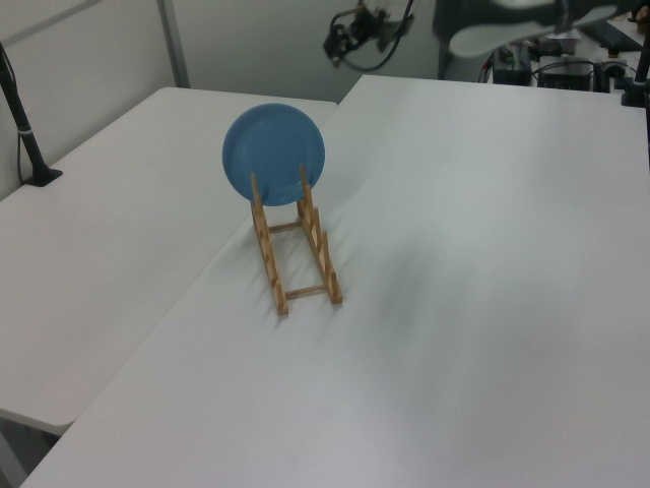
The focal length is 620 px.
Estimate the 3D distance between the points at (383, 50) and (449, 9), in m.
0.304
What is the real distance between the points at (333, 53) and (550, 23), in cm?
35.2
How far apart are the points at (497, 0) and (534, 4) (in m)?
0.046
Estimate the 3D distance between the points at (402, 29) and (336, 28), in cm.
13.1
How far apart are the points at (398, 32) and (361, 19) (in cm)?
12.5
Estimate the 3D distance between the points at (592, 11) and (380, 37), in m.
0.315
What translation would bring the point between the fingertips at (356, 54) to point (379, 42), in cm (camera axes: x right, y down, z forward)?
4.0, -2.3, 0.3
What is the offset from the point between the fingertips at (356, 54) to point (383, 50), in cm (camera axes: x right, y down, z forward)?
4.7, -0.8, 0.3
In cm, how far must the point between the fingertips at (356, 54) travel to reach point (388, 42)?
5.9
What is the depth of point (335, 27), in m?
0.976
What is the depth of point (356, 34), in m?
0.983
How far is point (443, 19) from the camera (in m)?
0.803
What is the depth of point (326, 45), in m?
1.017
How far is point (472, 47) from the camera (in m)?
0.815
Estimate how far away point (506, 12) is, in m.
0.782
